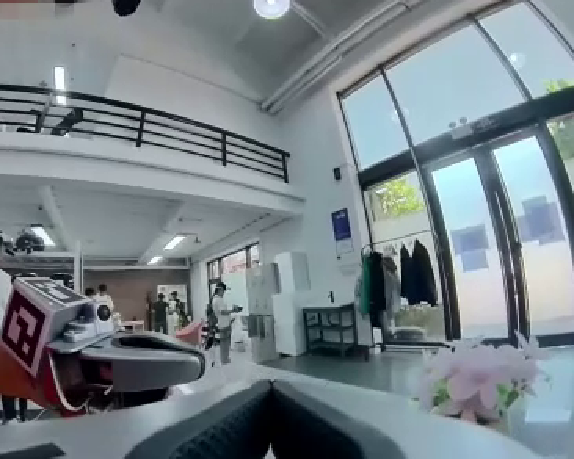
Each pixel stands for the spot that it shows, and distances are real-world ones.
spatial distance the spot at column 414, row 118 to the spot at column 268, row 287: 3.8 m
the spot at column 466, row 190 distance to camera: 2.7 m
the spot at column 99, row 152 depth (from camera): 2.3 m
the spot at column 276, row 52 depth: 4.3 m
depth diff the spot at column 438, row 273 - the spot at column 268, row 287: -1.6 m
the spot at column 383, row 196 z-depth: 3.5 m
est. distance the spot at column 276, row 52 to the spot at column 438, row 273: 5.0 m
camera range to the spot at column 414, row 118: 3.2 m
